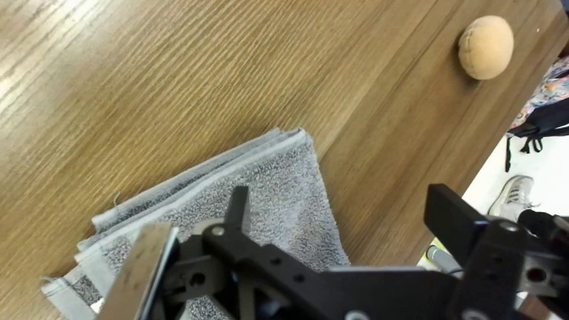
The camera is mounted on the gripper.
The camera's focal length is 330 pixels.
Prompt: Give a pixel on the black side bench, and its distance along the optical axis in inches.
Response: I don't see any black side bench in this image.

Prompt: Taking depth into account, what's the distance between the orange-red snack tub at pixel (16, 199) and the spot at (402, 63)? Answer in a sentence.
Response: I can't answer that: there isn't an orange-red snack tub in the photo.

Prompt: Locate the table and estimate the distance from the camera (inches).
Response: (178, 89), 8.1 inches

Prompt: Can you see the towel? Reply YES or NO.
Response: YES

